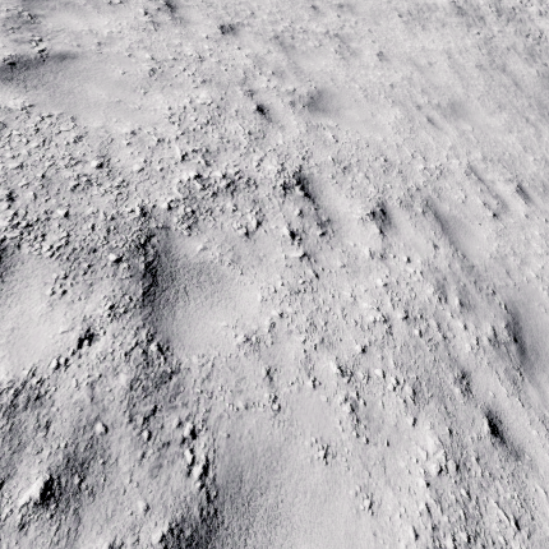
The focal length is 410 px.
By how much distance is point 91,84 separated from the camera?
3.87 metres

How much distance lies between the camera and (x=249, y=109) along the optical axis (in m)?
5.04

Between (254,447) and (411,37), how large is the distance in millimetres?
11584

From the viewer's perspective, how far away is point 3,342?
2248 millimetres

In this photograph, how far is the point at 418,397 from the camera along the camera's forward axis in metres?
3.52

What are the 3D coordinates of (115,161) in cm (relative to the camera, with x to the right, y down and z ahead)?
(-141, -101, 342)

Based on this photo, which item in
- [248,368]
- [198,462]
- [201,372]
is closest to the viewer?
[198,462]

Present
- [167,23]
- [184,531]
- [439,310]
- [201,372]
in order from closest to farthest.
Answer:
[184,531] < [201,372] < [439,310] < [167,23]

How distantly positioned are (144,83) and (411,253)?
360 centimetres

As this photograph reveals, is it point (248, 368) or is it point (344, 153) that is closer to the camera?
point (248, 368)

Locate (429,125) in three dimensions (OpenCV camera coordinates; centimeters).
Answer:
(287, -282, 756)

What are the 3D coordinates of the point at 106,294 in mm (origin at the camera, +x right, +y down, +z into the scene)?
(-1135, 120, 2703)

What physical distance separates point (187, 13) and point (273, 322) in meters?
5.53

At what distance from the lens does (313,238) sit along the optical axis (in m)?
4.09

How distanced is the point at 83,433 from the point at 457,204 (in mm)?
5740

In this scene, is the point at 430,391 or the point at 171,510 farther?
the point at 430,391

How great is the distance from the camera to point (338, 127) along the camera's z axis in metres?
5.91

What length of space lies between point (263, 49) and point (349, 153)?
104 inches

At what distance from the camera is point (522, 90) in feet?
37.4

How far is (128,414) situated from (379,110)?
21.4 ft

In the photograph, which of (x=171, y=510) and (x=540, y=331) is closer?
(x=171, y=510)

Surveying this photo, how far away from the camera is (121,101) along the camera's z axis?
394cm

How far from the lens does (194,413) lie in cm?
257
